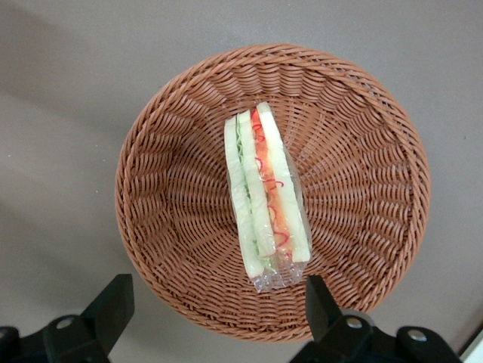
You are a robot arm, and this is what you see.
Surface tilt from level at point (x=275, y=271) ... 17 deg
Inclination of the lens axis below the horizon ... 75 deg
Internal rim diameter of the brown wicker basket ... 27.3 cm
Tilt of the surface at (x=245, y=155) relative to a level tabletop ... 51 deg
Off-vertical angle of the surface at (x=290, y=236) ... 52 deg
